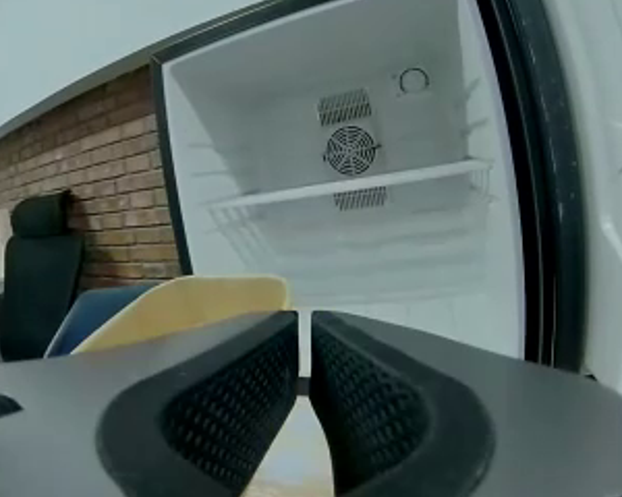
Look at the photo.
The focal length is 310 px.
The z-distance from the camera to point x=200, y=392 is 7.1 cm.
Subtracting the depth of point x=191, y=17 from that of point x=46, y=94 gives 18.2 cm.
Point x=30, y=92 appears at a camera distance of 61.2 cm.
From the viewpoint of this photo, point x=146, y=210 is 106.6 cm away.
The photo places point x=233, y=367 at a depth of 8.1 cm.
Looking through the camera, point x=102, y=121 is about 97.4 cm away.
